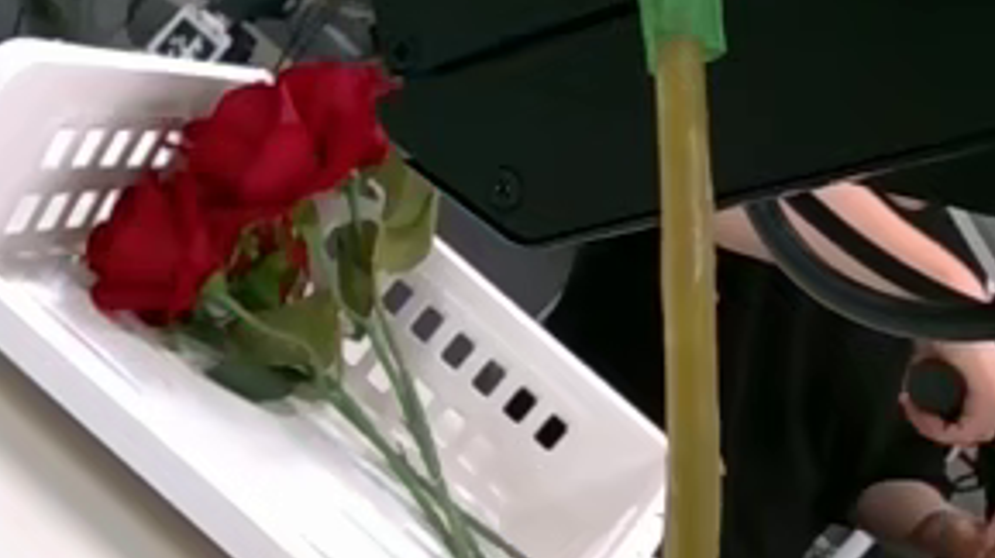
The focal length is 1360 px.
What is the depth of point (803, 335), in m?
1.22
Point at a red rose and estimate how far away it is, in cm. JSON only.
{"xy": [156, 253], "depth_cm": 67.3}
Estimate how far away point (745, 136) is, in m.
0.12
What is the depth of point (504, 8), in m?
0.13
